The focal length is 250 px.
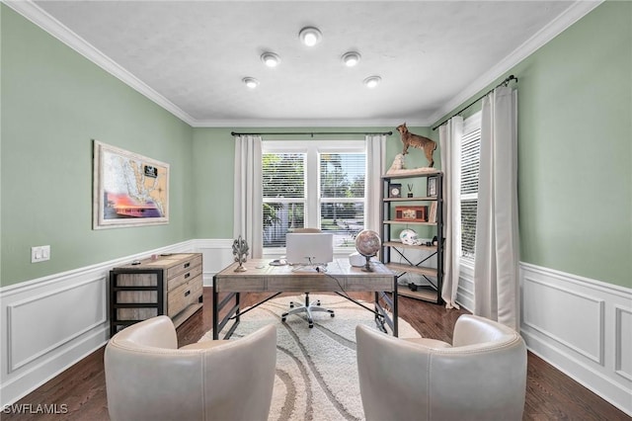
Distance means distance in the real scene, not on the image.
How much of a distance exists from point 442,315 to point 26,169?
4.09 m

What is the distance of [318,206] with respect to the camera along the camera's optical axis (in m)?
4.23

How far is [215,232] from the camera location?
13.6 ft

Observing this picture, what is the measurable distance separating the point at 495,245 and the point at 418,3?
2.22m

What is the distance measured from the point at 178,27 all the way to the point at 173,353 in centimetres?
234

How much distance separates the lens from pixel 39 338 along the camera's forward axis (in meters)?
1.82

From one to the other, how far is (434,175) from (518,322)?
195cm

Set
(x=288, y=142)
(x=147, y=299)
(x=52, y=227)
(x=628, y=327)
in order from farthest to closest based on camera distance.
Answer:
(x=288, y=142)
(x=147, y=299)
(x=52, y=227)
(x=628, y=327)

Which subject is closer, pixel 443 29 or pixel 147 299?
pixel 443 29

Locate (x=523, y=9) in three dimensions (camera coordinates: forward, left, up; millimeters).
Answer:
(1843, -1535, 1484)

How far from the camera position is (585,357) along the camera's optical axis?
1800 mm

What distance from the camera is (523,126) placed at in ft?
7.62

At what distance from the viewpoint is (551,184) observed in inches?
81.2

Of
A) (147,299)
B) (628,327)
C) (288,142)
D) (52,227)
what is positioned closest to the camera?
(628,327)

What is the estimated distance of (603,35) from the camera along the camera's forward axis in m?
1.69

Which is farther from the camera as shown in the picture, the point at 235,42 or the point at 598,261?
the point at 235,42

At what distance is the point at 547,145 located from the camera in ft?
6.87

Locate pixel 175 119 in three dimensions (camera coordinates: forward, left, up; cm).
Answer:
(365, 206, 133)

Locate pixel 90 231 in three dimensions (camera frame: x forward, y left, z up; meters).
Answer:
(2.28, 2.06, -0.19)

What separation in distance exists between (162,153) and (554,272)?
14.4ft

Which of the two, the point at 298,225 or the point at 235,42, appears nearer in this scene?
the point at 235,42

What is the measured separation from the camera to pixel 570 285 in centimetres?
191

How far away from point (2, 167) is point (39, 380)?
1523mm
